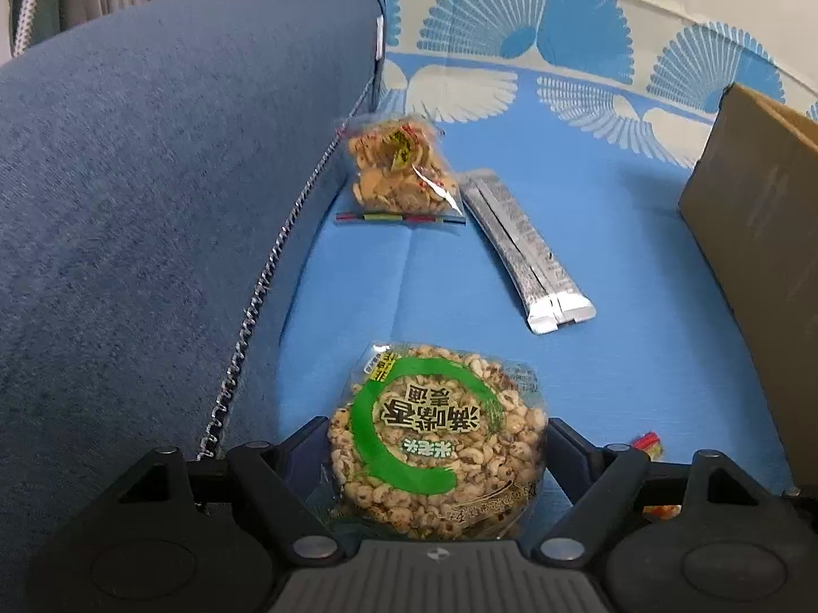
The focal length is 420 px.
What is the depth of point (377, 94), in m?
0.421
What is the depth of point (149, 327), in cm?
9.8
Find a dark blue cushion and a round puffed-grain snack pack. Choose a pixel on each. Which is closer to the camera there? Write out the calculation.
Dark blue cushion: at (142, 229), depth ≈ 9.3 cm
Round puffed-grain snack pack: at (436, 444), depth ≈ 12.8 cm
Compare the depths: 9.3 < 12.8
Closer: dark blue cushion
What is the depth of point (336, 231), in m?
0.275
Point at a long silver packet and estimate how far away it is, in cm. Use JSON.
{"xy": [526, 251], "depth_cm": 24.4}
